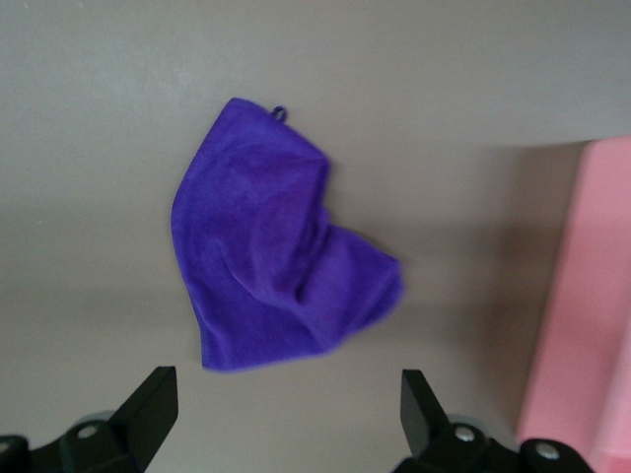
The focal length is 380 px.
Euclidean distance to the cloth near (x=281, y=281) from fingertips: 12 cm
